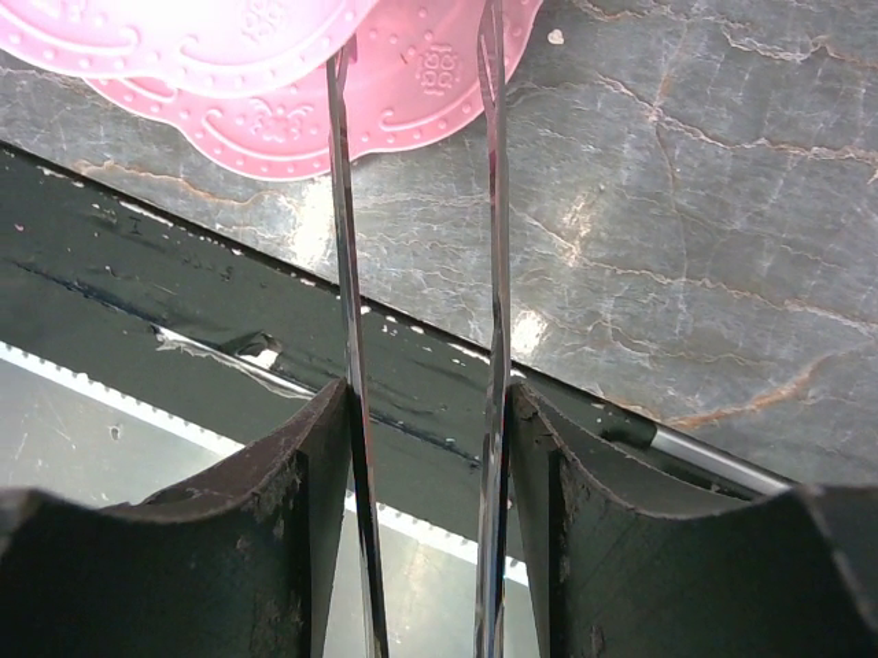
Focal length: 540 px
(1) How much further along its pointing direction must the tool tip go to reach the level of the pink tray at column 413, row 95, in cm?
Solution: 15.9
